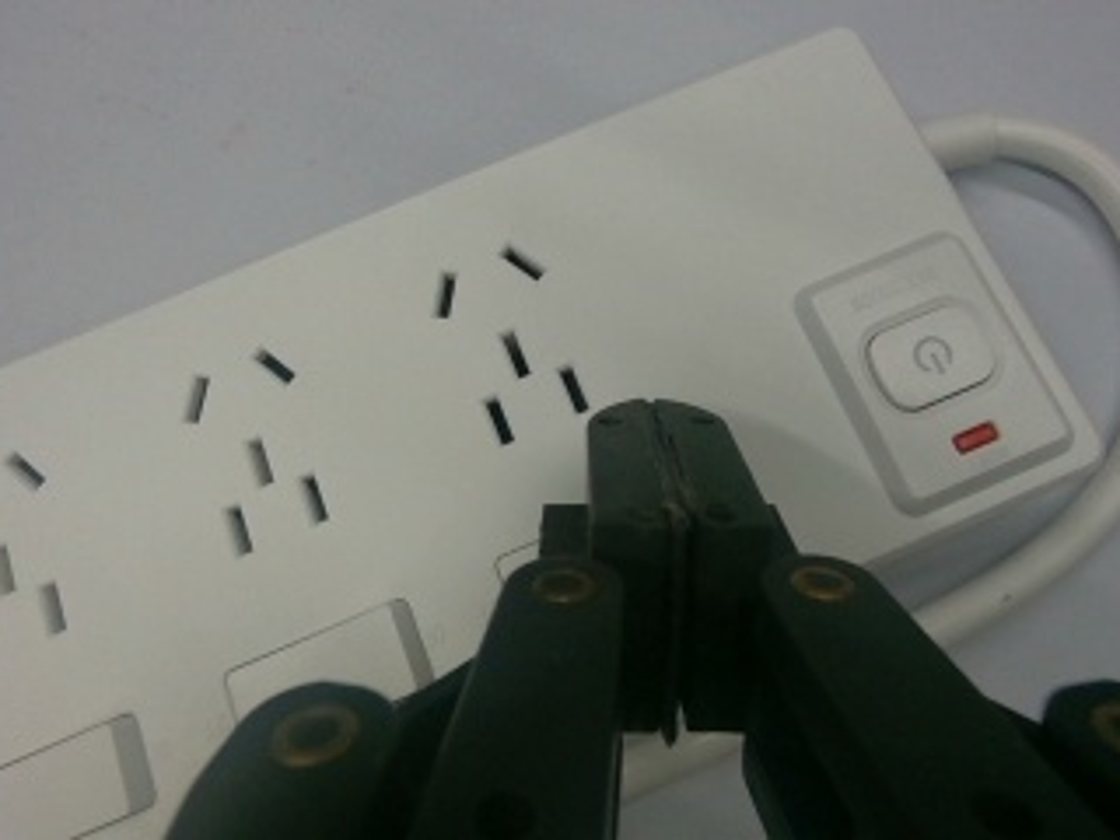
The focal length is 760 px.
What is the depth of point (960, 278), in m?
0.117
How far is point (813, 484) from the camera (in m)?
0.114
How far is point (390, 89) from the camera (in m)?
0.164
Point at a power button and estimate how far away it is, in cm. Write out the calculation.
Pixel: (932, 358)
Edges: (876, 380), (985, 335)
Size in pixels = sqrt((985 - 876)^2 + (380 - 335)^2) = 118 px
Real size ≈ 1.8 cm
Depth = focal length * real size / size in pixels = 760 * 1.8 / 118 = 11.6 cm
